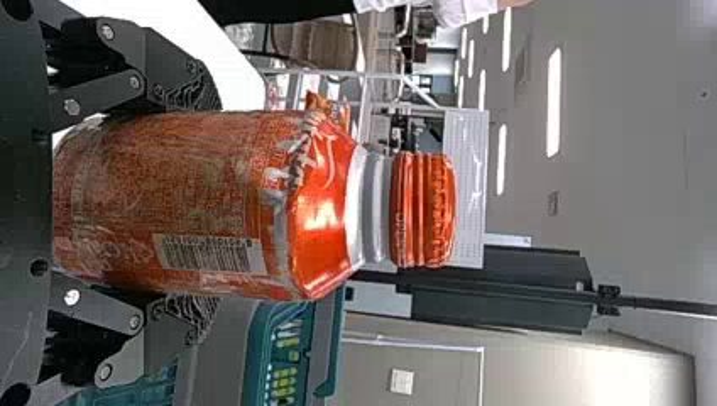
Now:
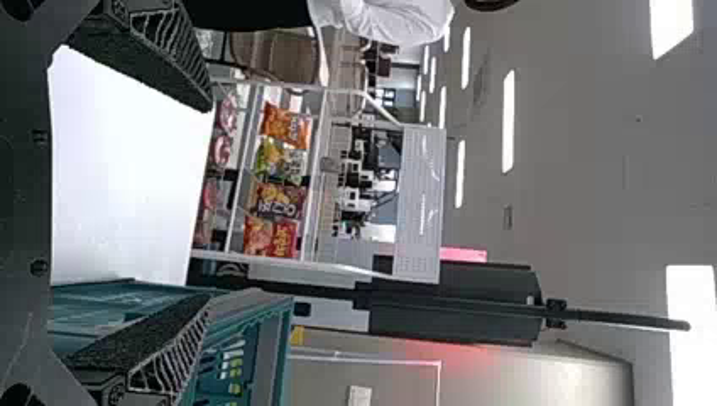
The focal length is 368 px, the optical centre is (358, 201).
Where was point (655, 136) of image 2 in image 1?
out of view
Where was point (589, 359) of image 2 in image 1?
[644, 350]
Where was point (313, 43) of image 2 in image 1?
[351, 30]
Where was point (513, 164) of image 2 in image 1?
[558, 149]
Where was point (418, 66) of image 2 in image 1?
[455, 50]
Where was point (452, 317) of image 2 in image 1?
[497, 302]
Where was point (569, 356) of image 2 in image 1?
[621, 346]
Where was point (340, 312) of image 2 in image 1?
[383, 296]
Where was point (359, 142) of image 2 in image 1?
[396, 131]
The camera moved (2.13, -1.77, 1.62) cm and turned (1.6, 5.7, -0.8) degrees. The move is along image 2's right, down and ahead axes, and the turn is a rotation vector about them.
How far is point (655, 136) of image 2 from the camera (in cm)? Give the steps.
In image 1: out of view, so can't triangulate
Estimated depth ~ 211.2 cm
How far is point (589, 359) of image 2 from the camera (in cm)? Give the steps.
In image 1: (644, 350)
Lens distortion: small
Without the rotation = (644, 350) rotated by (-1.6, -5.7, 0.8) degrees = (590, 355)
Shift in y = 355 - 359 = -4 px, too small to triangulate
Estimated depth ~ 217.6 cm
